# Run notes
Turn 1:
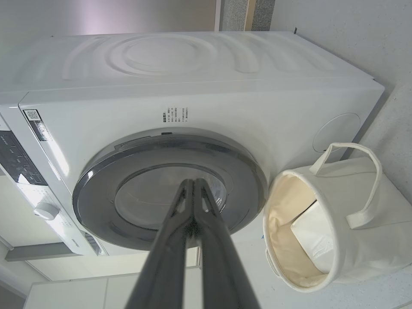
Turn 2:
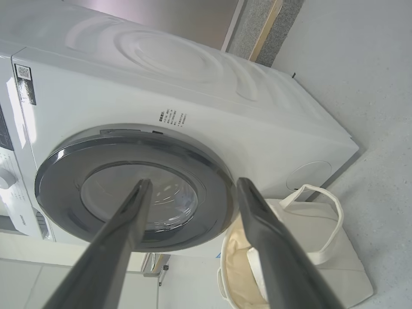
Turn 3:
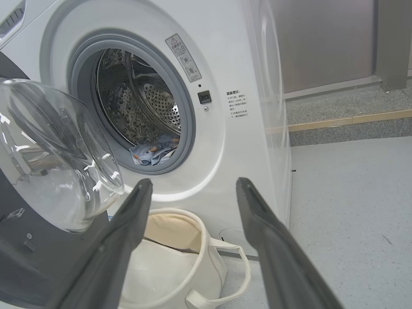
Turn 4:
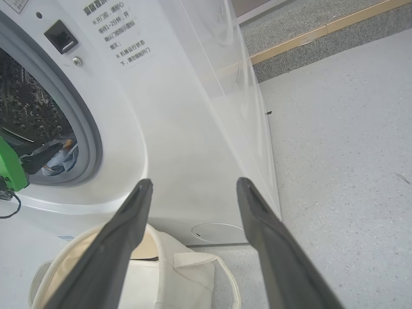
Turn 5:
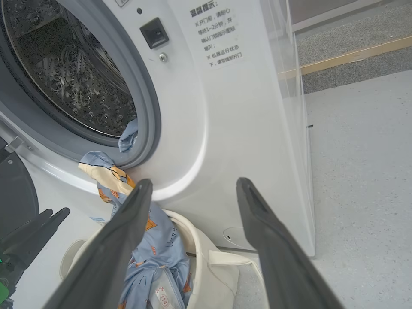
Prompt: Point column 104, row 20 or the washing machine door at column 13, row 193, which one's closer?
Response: point column 104, row 20

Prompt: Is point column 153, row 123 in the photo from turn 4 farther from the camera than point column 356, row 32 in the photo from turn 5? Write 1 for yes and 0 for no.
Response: 0

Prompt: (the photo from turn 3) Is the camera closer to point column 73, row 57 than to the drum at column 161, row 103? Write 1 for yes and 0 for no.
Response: 1

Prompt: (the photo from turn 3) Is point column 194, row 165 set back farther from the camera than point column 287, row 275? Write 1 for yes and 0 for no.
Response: 1

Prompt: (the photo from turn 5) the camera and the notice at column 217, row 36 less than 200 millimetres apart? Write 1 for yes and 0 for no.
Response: 1

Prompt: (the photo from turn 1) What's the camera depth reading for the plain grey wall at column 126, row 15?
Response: about 1001 millimetres

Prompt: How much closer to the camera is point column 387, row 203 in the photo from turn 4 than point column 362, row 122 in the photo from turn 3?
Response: 492 millimetres

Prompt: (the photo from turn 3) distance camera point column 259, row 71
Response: about 353 millimetres

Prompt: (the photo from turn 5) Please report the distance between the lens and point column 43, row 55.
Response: about 467 millimetres

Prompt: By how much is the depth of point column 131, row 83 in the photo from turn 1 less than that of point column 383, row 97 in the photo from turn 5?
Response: 278 millimetres

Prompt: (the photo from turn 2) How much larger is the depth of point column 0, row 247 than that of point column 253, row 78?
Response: about 1278 millimetres

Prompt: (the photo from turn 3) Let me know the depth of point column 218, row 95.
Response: about 383 millimetres

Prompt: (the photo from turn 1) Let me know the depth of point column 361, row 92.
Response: about 430 millimetres

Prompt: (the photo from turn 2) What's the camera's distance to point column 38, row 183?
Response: about 421 millimetres

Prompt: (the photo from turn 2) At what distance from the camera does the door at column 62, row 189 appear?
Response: about 452 millimetres

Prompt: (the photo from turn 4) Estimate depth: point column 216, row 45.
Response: about 249 millimetres

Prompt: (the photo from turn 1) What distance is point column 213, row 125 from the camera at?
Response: about 420 millimetres

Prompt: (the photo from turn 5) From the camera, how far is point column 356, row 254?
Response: about 410 millimetres

